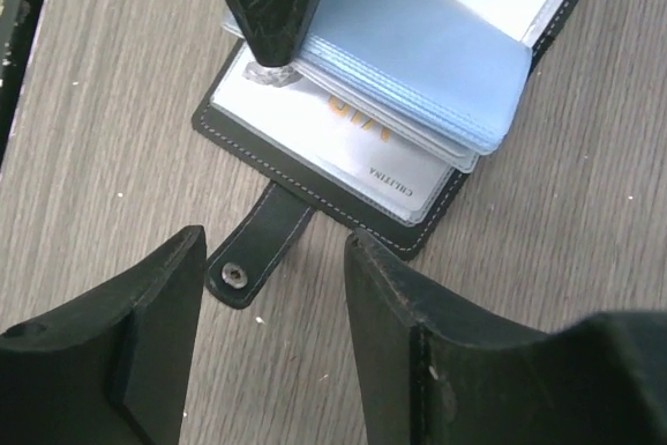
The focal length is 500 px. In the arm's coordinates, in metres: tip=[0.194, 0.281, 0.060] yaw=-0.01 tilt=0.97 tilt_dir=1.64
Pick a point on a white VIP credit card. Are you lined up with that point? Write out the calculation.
White VIP credit card: pixel (299, 117)
Spot straight below the gripper: (282, 236)
Gap right in the image ~ 0.006 m
Gap up in the image ~ 0.045 m
Image right, in the arm's axes = (cos(yaw), sin(yaw)) = (cos(-0.01), sin(-0.01)) = (1.000, -0.010)
Image up, in the arm's axes = (-sin(yaw), cos(yaw)) = (0.010, 1.000)
Move = gap right * image right + gap up * image up = 0.006 * (1.000, -0.010) + 0.045 * (0.010, 1.000) = (0.006, 0.045) m
Target = tip + move = (0.194, 0.281) + (0.006, 0.045) = (0.200, 0.326) m
Distance to move = sqrt(0.006**2 + 0.045**2) = 0.045 m
Lined up (within 0.02 m)? 0.045 >= 0.02, so no
